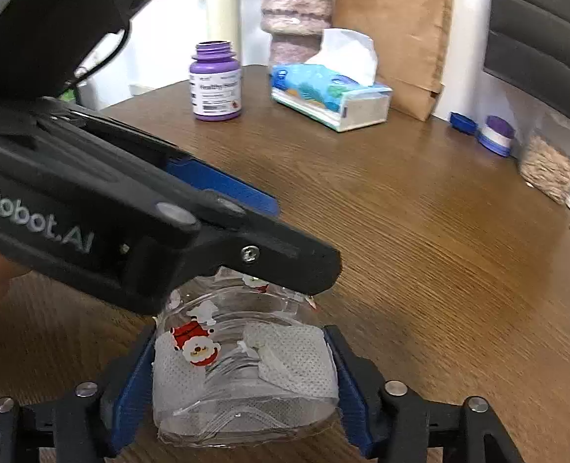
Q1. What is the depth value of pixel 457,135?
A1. 413 mm

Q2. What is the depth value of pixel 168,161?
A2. 128 mm

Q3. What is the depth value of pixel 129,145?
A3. 115 mm

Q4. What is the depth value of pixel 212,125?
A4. 345 mm

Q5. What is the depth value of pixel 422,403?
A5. 66 mm

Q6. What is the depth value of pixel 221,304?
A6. 94 mm

